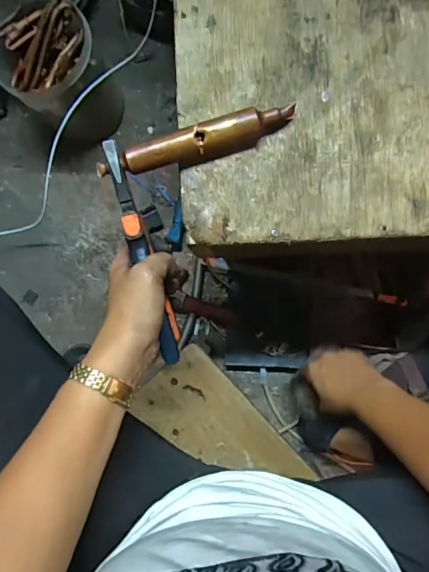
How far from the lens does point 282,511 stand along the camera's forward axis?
0.347 meters

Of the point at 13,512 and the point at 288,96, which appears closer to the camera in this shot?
the point at 13,512

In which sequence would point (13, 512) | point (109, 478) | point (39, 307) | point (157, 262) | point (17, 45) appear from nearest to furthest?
point (13, 512), point (157, 262), point (109, 478), point (17, 45), point (39, 307)

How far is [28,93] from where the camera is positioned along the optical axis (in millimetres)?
575

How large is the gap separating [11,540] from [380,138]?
0.396 metres

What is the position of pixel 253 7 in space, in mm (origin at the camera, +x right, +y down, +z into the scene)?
(34, -242, 376)

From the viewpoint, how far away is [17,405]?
34.0 cm

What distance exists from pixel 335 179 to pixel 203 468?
311 mm

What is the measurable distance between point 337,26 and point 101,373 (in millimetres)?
347

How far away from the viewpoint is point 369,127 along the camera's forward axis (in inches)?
14.42

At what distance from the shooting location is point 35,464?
0.286 m

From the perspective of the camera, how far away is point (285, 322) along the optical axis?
0.655m

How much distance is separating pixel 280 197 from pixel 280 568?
0.265 meters

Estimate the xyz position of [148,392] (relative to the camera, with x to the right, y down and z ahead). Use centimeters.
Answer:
(-8.0, 12.8, 52.1)

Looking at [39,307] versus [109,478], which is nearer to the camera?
[109,478]

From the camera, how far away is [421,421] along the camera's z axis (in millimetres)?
390

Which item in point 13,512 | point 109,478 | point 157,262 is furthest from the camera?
point 109,478

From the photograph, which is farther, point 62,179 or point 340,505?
point 62,179

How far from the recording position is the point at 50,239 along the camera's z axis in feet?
2.334

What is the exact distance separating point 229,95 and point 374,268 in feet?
1.163

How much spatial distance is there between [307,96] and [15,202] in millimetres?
537

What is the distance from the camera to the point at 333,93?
14.54 inches

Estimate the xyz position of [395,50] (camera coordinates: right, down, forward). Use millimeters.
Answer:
(154, -200, 368)
